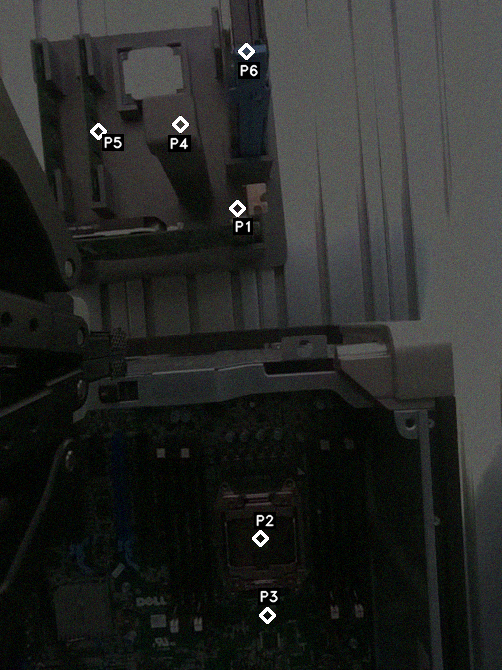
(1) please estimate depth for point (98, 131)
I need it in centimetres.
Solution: 35.9 centimeters.
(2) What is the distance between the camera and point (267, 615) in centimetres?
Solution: 35.8 centimeters.
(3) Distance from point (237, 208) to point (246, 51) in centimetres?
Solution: 16.1 centimeters.
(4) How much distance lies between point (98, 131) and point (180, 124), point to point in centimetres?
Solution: 17.5 centimeters.
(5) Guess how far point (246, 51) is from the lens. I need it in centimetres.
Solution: 20.5 centimeters.
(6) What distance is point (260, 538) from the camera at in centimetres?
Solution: 35.4 centimeters.
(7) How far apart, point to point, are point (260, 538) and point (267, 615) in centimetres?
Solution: 7.0 centimeters.
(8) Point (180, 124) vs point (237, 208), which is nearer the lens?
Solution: Point (180, 124).
